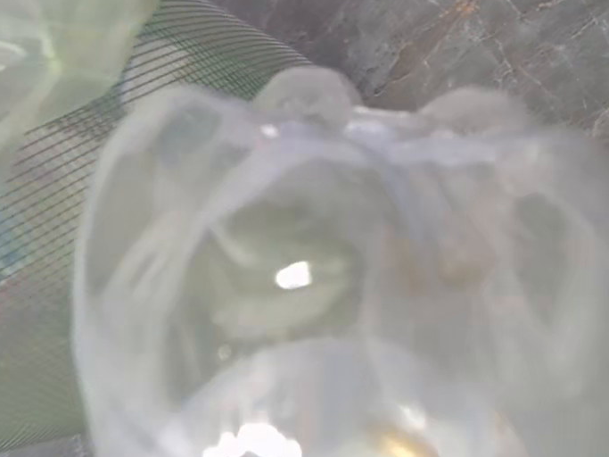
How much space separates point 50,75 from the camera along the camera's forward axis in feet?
0.540

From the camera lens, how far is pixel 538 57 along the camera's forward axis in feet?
0.944

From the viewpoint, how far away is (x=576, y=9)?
0.277 metres

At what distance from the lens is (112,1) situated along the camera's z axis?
19.6 centimetres

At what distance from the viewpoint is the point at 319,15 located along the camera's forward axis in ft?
1.301

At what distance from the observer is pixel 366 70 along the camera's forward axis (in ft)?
1.190

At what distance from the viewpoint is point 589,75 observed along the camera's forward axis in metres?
0.270

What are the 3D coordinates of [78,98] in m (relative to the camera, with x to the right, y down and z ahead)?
(-0.066, -0.036, 0.177)

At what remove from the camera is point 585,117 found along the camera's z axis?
0.271m

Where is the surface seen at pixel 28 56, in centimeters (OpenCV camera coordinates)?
(-7.2, -4.3, 15.8)

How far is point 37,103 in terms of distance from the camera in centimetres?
16.2
